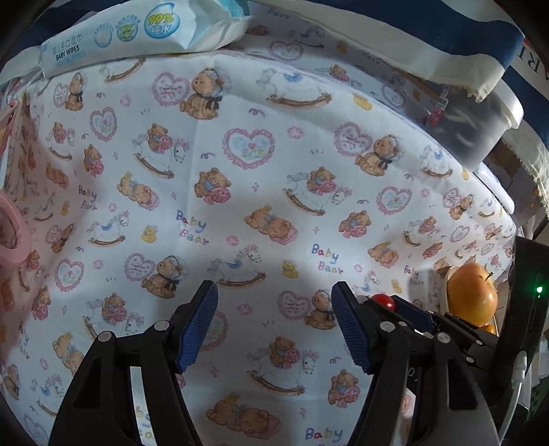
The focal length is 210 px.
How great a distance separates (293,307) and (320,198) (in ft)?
0.301

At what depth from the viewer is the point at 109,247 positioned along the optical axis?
143mm

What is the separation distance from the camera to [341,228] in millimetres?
192

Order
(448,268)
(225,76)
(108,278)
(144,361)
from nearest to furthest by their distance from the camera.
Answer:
(144,361), (225,76), (108,278), (448,268)

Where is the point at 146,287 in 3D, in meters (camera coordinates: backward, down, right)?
(-0.136, 0.045, -0.097)

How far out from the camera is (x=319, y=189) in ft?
0.535

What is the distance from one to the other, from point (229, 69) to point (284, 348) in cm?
19.5

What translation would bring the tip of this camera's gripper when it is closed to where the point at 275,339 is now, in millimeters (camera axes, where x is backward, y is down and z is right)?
(-10, 47, 1)

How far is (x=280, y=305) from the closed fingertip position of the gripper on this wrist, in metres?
0.041

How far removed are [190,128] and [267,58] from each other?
0.115 metres

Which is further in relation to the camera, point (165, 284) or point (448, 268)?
point (448, 268)

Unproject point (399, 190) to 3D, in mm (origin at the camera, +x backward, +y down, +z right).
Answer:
(-157, -33, 109)

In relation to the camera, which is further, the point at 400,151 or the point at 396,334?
the point at 400,151

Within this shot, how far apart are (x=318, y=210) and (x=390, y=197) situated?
0.220 feet

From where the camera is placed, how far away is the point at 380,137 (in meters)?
0.127

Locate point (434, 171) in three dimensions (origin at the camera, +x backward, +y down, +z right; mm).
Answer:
(-138, -50, 140)

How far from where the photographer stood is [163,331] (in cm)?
6.4

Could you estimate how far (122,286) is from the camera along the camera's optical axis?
129 mm

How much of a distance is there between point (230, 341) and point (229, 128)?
14.8 centimetres

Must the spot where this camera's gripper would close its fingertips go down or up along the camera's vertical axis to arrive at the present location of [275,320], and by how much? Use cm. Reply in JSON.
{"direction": "down", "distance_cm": 3.6}

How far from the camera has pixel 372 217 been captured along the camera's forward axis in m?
0.180

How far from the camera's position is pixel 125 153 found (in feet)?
0.453

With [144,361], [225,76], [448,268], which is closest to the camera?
[144,361]

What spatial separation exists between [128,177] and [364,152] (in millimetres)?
198

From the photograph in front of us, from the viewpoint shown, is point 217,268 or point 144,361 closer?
point 144,361

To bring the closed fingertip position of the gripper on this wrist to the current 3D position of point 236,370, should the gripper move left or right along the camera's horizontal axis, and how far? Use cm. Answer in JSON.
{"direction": "left", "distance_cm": 2.5}

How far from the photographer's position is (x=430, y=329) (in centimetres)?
12.8
